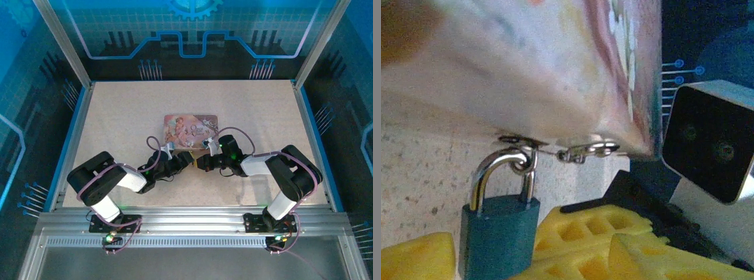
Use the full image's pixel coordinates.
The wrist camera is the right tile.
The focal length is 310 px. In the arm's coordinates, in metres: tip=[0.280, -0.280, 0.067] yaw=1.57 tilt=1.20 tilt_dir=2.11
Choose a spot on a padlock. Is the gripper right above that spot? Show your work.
Padlock: pixel (500, 239)
Going straight down, the gripper lands at: (516, 245)
Offset right in the picture ≈ -0.006 m
Offset up in the picture ≈ 0.002 m
Picture right, in the arm's axes = (cos(yaw), sin(yaw)) = (cos(1.57), sin(1.57)) = (0.001, 1.000)
Picture up, in the arm's axes = (-sin(yaw), cos(yaw)) = (-1.000, 0.001)
Move = offset right * picture right + offset up * picture up = -0.006 * (0.001, 1.000) + 0.002 * (-1.000, 0.001) = (-0.002, -0.006) m
Goal = tip + move = (0.280, -0.280) + (-0.002, -0.006) = (0.278, -0.286) m
Length of the move = sqrt((-0.002)^2 + (-0.006)^2) = 0.006 m
Lined up (within 0.02 m)? 0.006 < 0.02, so yes
